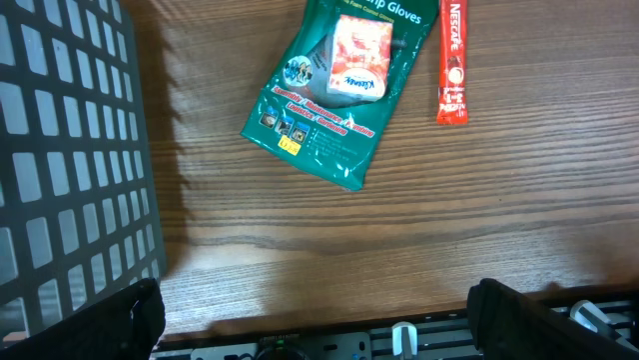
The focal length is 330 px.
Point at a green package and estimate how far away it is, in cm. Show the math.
Location: (331, 91)
Opposite edges: (288, 50), (398, 97)
Apparent size = sqrt((398 - 288)^2 + (97 - 50)^2) = 120 px
True size ≈ 12.3 cm
Depth = focal length * true size / apparent size = 330 * 12.3 / 120 = 33.8 cm
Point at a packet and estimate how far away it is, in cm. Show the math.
Location: (453, 113)
Opposite edges: (440, 62), (465, 62)
Apparent size = 465 - 440 = 25 px
True size ≈ 2.6 cm
Depth = focal length * true size / apparent size = 330 * 2.6 / 25 = 34.3 cm
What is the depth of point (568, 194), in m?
0.365
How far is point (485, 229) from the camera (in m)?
0.369
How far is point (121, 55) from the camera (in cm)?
29.2
